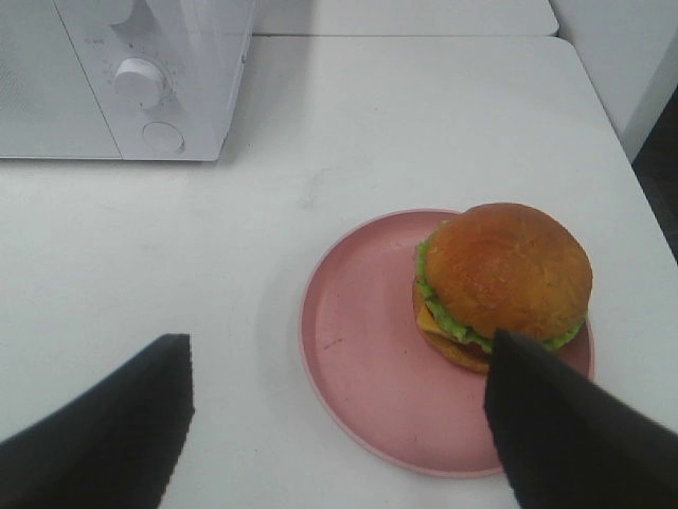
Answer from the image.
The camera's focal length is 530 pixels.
Prompt: Estimate the real-world distance between the spot at 561,113 and the spot at 206,397. A rough figure will do.
Response: 46 centimeters

Prompt: Compare the spot at 497,393 with the spot at 206,397: which one is closer to the camera?
Response: the spot at 497,393

Prompt: Tell me the distance from the viewpoint to the spot at 449,352. A rough figure will do.
Response: 38 centimeters

Prompt: Of the spot at 561,113 and the spot at 450,329, which lies nearer to the camera?
Response: the spot at 450,329

